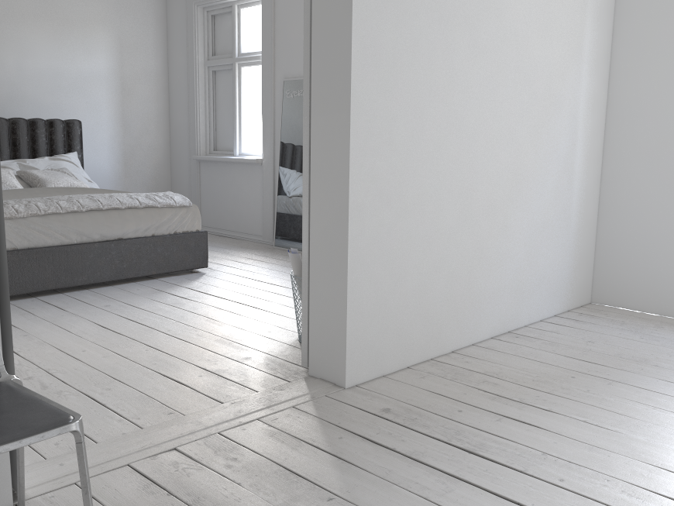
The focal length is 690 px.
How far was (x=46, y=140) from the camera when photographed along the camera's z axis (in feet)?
20.6

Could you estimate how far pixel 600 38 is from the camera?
407cm

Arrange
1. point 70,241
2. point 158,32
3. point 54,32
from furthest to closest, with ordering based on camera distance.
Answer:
point 158,32, point 54,32, point 70,241

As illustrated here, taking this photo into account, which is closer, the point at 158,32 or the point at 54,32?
the point at 54,32

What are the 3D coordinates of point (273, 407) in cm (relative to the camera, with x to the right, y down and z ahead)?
(-25, 59, 264)

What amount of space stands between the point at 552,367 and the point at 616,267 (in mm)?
1448

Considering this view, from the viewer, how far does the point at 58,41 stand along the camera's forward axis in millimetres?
6743

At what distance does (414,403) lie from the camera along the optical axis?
271 centimetres

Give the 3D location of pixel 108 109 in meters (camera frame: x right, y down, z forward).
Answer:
(-2.40, -1.50, 7.19)

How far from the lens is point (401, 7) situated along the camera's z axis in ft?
9.20

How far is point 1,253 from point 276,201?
459 cm

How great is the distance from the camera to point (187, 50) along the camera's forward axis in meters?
7.29

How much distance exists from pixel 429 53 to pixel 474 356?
1.43 metres

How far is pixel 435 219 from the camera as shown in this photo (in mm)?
3152

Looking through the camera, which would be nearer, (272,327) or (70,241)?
(272,327)

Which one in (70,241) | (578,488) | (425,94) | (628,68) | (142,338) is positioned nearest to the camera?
(578,488)

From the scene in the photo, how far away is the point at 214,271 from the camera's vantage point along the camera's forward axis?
529cm

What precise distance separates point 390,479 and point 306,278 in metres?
1.09

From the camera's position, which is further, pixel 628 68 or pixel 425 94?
pixel 628 68

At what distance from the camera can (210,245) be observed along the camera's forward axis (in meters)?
6.57

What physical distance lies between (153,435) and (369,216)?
1189mm

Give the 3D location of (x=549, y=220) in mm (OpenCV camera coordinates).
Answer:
(1211, -185, 3922)

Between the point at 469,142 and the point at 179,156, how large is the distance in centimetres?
503
